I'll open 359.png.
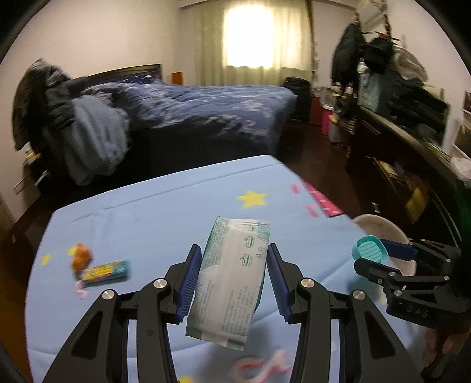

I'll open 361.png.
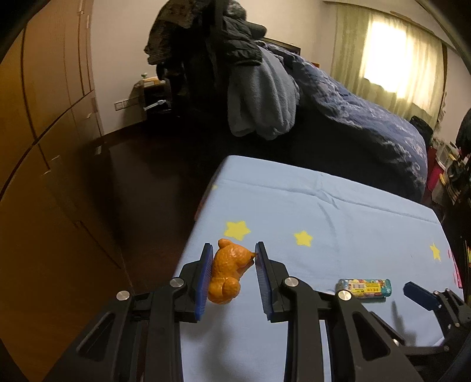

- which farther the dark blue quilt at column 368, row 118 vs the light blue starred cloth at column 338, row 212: The dark blue quilt
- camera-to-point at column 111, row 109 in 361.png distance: 1307mm
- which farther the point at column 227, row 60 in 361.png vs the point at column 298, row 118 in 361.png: The point at column 298, row 118 in 361.png
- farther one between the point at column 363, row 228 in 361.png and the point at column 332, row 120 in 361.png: The point at column 332, row 120 in 361.png
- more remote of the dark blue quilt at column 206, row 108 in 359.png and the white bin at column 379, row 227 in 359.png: The dark blue quilt
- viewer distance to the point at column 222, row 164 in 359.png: 402mm
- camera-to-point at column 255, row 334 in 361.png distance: 122mm
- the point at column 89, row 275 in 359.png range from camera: 166mm
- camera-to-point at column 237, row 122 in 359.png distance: 584mm
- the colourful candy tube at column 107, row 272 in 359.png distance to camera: 174mm
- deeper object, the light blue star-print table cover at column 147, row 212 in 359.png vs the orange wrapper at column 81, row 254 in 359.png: The light blue star-print table cover
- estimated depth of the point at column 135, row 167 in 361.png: 1178mm
